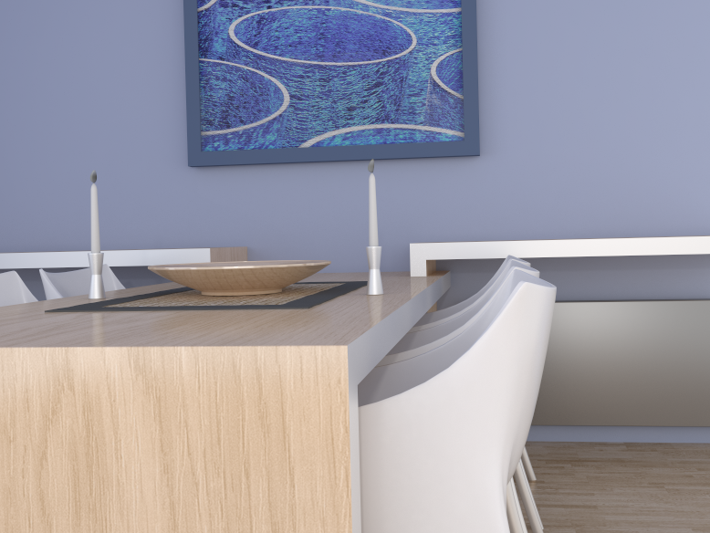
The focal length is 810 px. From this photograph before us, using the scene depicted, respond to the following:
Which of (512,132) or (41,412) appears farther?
(512,132)

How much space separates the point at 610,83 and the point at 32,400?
2.73 metres

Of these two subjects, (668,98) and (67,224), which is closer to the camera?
(668,98)

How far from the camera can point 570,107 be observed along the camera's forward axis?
10.8 feet

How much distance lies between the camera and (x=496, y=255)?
9.55 feet

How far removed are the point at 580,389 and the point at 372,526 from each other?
217 cm

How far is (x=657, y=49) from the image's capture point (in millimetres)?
3220

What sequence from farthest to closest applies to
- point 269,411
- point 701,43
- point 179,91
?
point 179,91, point 701,43, point 269,411

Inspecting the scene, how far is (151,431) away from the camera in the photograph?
1156 mm

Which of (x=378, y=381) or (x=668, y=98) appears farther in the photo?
(x=668, y=98)

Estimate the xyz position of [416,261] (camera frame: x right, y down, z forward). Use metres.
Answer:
(0.23, -0.02, 2.96)

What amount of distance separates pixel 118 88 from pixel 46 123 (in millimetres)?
377

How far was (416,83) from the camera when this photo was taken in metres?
3.33

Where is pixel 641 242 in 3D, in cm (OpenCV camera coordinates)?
(101, -9, 282)

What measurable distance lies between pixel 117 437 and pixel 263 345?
0.83ft

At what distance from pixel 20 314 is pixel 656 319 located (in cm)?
239

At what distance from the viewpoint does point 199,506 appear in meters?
1.15

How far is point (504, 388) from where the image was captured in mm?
1237

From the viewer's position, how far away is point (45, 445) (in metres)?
1.19

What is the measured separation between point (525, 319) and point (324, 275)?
208 cm

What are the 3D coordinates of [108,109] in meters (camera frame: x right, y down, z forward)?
(-1.10, -0.70, 3.64)

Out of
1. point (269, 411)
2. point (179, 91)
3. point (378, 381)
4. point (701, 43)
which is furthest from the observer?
point (179, 91)

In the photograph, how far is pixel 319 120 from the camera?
11.2ft
